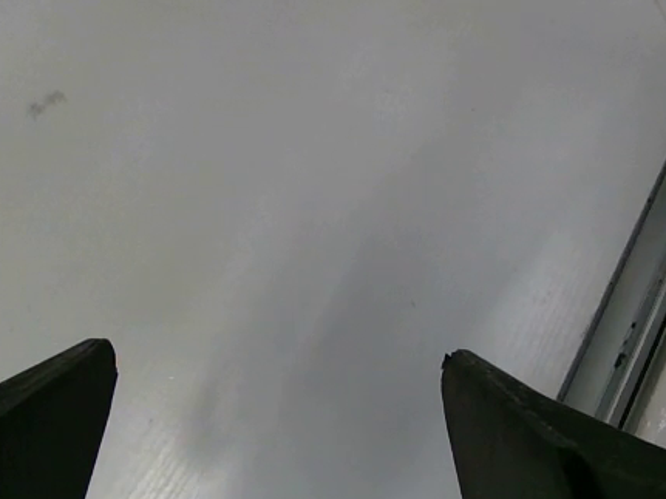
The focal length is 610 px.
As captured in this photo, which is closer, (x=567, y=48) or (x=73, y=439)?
(x=73, y=439)

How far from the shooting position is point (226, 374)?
0.36m

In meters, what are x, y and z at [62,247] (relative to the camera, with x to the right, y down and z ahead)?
(-0.169, -0.001, 0.371)

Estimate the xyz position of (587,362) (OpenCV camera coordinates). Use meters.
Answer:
(0.166, 0.074, 0.400)

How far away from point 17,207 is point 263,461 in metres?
0.22

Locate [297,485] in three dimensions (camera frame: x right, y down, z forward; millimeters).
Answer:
(-21, 141, 352)

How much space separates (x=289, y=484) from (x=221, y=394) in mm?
67

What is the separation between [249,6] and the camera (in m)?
0.43

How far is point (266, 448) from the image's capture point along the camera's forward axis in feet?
1.17

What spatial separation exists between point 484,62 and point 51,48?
30.0 centimetres

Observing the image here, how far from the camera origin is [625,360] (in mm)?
405

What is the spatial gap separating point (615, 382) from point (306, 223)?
0.23m

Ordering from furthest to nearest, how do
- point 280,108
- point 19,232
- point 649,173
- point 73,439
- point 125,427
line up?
point 649,173 → point 280,108 → point 19,232 → point 125,427 → point 73,439

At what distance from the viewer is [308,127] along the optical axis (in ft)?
1.36

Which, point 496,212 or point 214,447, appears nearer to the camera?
point 214,447

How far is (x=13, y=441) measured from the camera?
9.5 centimetres

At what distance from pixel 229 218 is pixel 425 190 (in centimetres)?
13.2

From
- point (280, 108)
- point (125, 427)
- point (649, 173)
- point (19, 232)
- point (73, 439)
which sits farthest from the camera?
point (649, 173)

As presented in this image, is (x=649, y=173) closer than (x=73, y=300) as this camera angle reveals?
No

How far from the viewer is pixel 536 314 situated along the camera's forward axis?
40.2cm

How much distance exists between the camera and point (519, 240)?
0.41m

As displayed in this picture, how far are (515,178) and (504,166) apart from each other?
1.1 centimetres

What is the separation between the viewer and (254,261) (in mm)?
385
